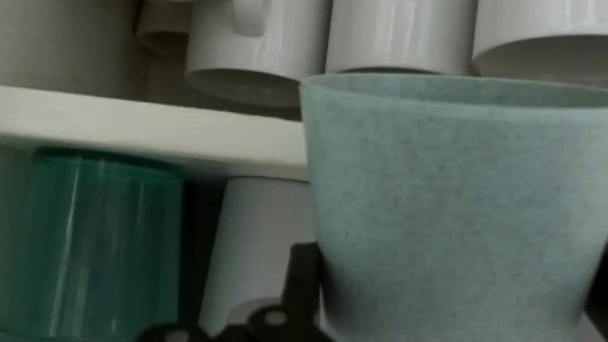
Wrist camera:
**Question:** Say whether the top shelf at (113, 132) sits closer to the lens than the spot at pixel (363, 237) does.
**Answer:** Nope

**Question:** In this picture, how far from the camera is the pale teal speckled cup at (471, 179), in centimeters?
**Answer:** 11.7 cm

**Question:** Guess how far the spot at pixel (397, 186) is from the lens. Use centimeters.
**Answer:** 12.3 cm

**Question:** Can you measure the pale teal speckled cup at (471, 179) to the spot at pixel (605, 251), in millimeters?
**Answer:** 58 mm

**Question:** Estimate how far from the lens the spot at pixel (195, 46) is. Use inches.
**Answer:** 14.3 in

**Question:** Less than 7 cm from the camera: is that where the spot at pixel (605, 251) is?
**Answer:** Nope

